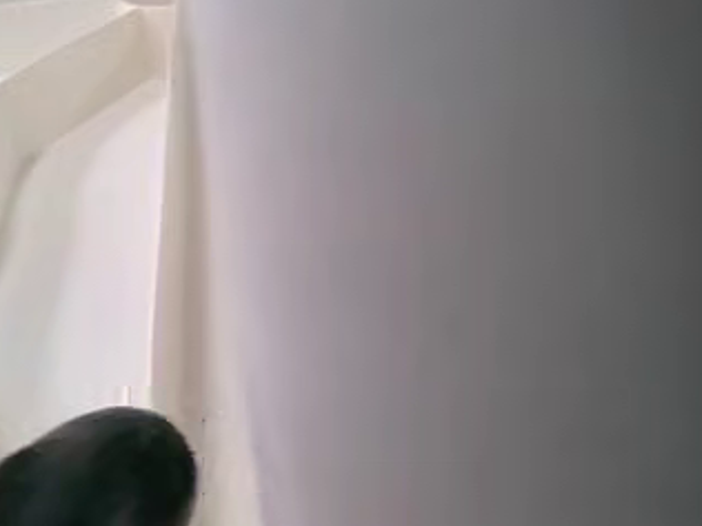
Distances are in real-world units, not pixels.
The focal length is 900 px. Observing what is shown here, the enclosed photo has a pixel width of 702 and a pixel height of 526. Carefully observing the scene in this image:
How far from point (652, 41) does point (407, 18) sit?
29 mm

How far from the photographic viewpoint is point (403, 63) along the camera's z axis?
3.39 inches

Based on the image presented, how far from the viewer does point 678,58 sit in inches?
2.37

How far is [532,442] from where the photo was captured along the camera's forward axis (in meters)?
0.078

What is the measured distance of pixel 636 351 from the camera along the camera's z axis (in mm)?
67

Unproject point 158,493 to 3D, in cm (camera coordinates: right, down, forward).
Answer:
(-1.8, 2.2, 8.3)

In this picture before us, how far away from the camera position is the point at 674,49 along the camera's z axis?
6.0 cm

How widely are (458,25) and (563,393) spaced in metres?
0.032

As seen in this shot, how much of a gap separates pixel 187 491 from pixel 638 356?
0.051m

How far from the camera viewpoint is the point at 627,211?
0.065 metres

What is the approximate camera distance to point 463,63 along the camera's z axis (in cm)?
7.9

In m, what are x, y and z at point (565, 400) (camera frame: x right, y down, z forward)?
(0.018, 0.011, 0.073)

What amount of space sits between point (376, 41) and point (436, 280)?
2.6 centimetres

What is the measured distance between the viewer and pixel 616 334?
2.68 inches

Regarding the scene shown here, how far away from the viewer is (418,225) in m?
0.088

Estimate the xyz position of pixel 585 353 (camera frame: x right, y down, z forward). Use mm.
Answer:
(18, 7, 71)
